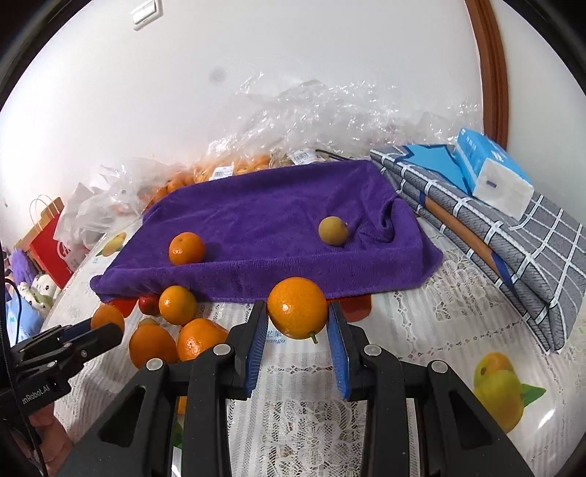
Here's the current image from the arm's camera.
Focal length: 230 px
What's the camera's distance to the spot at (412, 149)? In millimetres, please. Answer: 288 mm or so.
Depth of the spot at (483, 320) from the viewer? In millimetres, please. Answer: I'd estimate 126 mm.
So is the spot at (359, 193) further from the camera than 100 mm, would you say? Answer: Yes.
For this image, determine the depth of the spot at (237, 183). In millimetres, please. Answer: 338 mm or so.
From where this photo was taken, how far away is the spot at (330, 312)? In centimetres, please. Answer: Close to 11.2 cm.
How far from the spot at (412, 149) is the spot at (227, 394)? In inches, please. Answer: Best guess: 14.3 in.
